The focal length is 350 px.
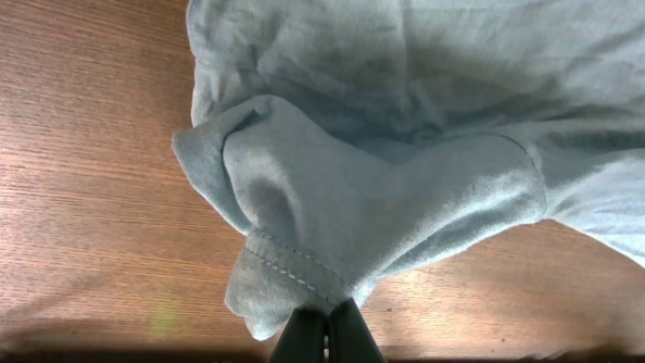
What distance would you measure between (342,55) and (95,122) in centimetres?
12.8

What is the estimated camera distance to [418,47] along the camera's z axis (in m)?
0.189

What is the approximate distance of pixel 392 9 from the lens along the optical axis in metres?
0.176

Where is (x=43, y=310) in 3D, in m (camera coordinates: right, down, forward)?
(-0.170, 0.079, 0.218)

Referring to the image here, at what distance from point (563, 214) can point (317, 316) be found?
0.823 ft

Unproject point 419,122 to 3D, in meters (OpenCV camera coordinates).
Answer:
(0.058, -0.035, 0.208)

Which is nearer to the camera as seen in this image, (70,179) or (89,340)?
(70,179)

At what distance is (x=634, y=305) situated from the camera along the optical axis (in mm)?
336

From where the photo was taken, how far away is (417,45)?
0.618 ft

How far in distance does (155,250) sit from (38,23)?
0.127 m

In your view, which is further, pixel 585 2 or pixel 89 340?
pixel 89 340

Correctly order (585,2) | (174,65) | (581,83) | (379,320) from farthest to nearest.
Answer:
(379,320), (581,83), (585,2), (174,65)

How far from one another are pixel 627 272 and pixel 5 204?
18.21 inches

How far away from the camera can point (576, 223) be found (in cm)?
26.1

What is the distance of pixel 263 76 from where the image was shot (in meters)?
0.180

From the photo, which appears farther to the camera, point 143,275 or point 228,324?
point 228,324

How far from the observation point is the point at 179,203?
202 mm

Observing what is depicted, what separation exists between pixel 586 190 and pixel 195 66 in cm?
26.4

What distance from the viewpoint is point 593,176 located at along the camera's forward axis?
0.233 metres

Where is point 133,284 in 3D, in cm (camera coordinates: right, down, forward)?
(-11.8, 6.4, 22.1)

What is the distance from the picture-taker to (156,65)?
0.169 m

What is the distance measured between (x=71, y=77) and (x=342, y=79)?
0.130m

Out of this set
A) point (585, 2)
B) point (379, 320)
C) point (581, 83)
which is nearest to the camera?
point (585, 2)
